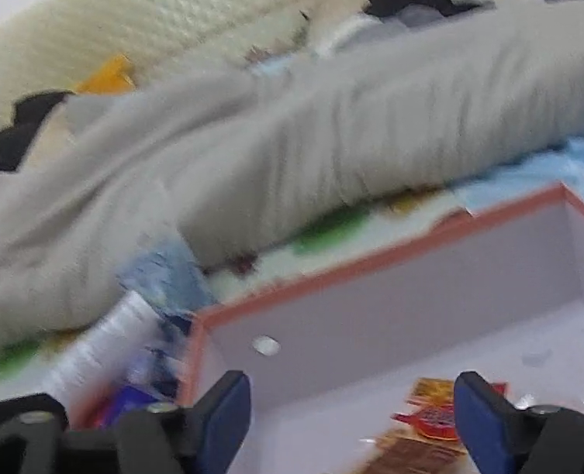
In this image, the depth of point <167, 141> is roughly 87.6 centimeters.
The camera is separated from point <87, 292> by 73.5 centimeters.
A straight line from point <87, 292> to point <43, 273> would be 7.9 centimeters long.
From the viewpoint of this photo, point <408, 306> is 44.7 centimeters away.
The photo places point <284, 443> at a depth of 45.6 centimeters.
